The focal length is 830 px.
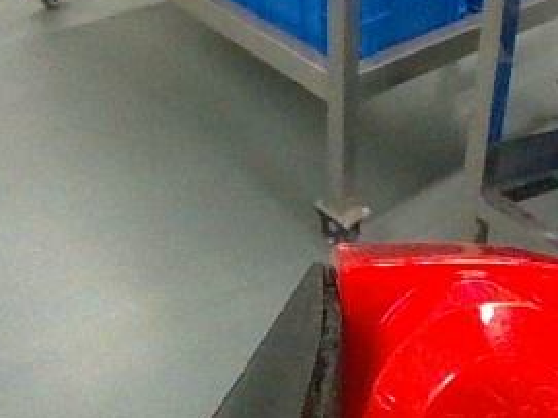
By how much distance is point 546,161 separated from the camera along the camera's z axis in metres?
1.433

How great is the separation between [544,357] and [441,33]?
1.507 metres

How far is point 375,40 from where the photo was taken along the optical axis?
4.736ft

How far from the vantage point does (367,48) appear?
4.726ft

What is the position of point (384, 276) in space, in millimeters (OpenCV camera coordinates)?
(11, 7, 90)

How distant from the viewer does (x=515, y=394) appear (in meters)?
0.077

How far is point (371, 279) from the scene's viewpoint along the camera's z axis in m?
0.091

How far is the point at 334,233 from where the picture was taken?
1.599 meters

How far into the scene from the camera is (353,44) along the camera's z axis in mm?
1358

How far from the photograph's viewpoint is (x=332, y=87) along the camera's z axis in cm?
141.7

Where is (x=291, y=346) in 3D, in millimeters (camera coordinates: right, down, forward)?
(1, 12, 78)

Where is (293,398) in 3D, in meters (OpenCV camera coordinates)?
(0.001, 0.016, 0.073)

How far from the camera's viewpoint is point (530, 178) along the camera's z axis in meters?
1.411
